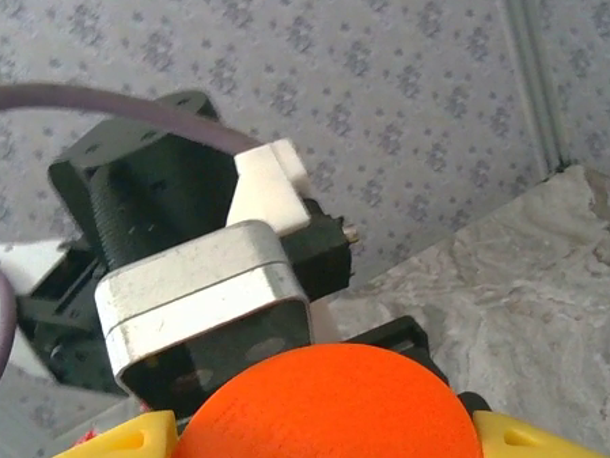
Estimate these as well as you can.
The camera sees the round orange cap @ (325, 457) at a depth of 3in.
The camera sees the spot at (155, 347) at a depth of 4in.
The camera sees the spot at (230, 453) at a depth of 3in.
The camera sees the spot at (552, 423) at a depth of 20in.
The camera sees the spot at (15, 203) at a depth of 28in.
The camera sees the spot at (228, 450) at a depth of 3in.
